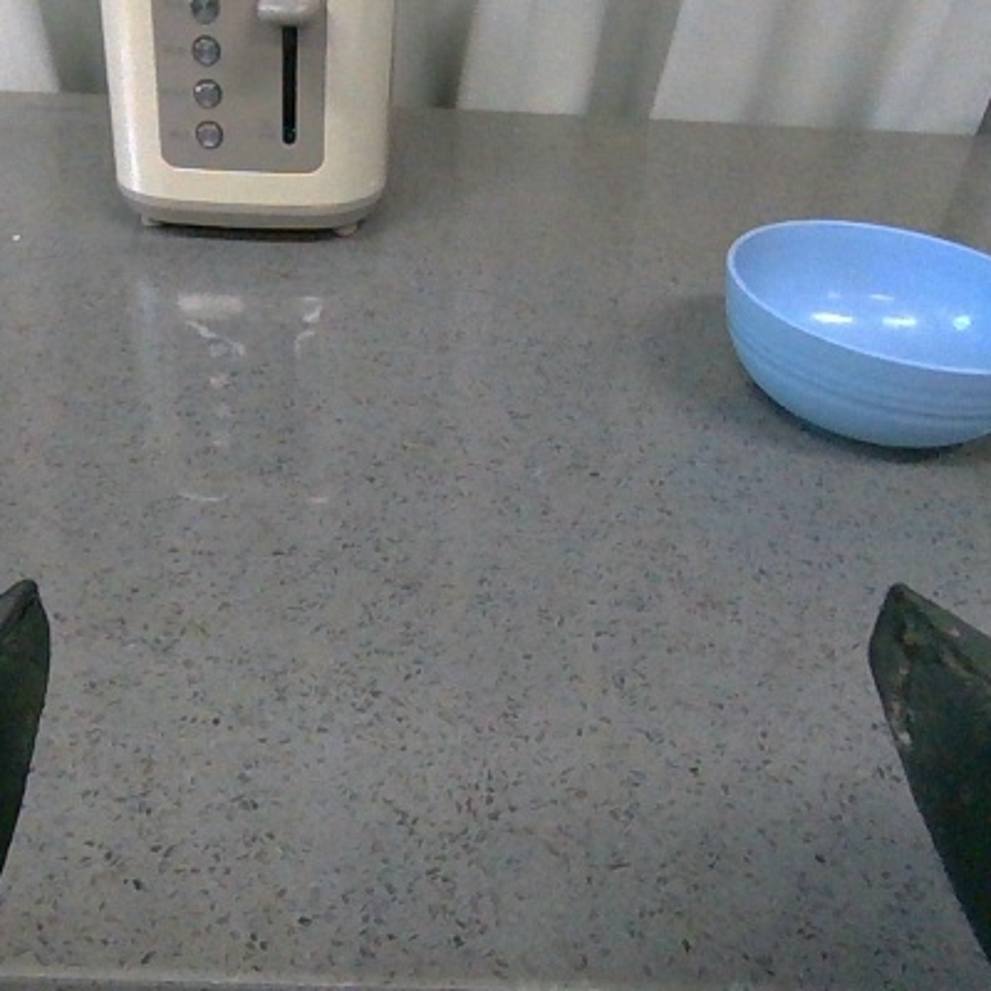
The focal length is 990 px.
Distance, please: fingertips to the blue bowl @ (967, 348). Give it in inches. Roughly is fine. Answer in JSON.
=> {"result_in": 16}
